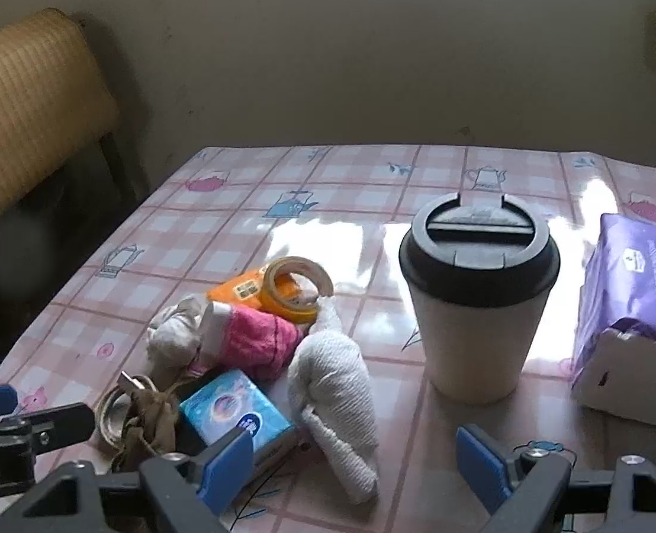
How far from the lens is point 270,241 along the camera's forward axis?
0.469 m

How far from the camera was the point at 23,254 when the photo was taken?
108.3cm

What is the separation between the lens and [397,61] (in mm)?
1057

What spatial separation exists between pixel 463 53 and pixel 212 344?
3.330 ft

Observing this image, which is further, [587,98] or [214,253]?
[587,98]

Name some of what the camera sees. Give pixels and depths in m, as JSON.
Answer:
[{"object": "purple pack", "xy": [648, 291], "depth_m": 0.220}, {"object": "black lid", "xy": [476, 303], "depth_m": 0.196}, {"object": "white cloth", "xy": [340, 398], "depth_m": 0.251}]

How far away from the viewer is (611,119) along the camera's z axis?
3.211 ft

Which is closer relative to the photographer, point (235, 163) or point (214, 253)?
point (214, 253)

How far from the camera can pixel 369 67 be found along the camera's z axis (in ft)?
3.555

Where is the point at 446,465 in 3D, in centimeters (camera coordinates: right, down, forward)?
(7.1, 11.9, 24.0)

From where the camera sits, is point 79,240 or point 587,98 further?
point 79,240

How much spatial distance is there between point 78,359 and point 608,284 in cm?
44.9

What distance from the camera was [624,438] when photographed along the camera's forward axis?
220mm

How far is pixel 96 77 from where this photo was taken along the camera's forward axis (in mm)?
1028

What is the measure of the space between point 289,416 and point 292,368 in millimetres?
43

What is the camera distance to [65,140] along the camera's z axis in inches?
38.26

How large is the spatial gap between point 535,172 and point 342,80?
758 mm

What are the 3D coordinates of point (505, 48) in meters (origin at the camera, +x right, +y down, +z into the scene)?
(0.433, -0.571, 0.959)
